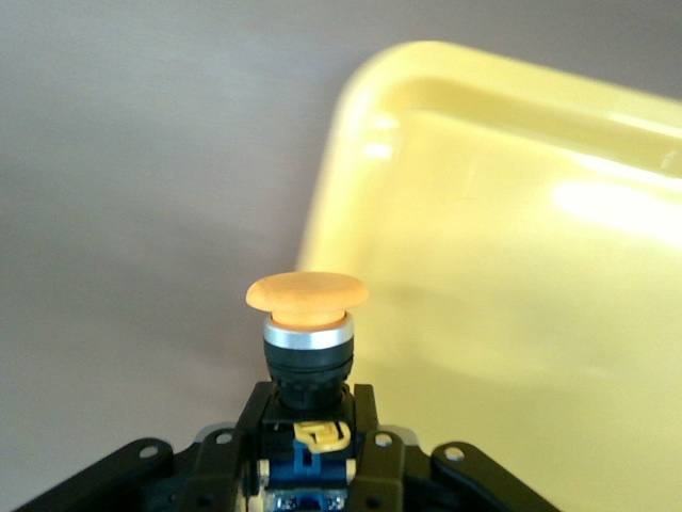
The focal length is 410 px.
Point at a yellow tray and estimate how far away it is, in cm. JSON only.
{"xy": [501, 194], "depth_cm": 21.2}
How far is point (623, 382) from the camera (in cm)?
22.4
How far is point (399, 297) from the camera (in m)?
0.225
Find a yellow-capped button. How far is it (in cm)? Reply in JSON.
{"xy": [304, 301], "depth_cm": 12.6}
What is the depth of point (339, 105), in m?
0.210
